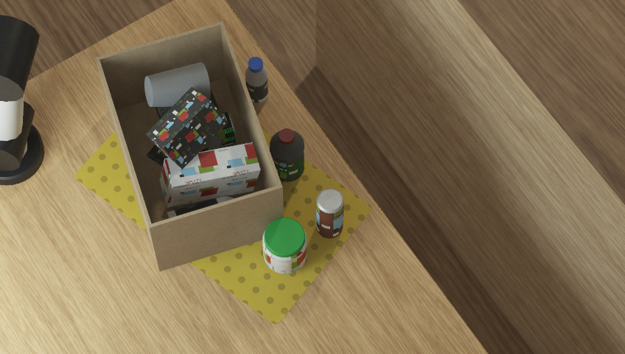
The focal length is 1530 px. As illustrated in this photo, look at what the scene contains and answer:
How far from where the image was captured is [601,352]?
3267 millimetres

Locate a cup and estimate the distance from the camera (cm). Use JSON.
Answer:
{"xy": [176, 85], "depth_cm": 294.0}

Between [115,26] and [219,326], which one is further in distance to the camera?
[115,26]

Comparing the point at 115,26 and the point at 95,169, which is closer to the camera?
the point at 95,169

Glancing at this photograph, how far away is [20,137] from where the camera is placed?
302.0 centimetres

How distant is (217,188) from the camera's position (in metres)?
2.99

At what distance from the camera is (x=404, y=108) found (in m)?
3.56

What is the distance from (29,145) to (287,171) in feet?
1.74

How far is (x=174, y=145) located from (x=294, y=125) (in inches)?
14.14

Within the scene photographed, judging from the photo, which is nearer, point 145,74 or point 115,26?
point 145,74

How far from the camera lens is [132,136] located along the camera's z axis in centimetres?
315.7

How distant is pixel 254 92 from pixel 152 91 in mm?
281

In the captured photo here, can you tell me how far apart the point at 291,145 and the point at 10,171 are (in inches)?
22.59

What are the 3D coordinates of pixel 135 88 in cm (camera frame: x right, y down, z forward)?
(-36.1, -18.1, 312.9)

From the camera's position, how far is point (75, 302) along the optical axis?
3.01 metres

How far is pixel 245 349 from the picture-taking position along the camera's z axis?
2.97 metres

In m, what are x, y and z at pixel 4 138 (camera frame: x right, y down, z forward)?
(-0.598, -0.075, 2.982)

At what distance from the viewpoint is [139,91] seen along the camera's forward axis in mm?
3148

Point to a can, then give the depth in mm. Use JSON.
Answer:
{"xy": [329, 213], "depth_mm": 2948}
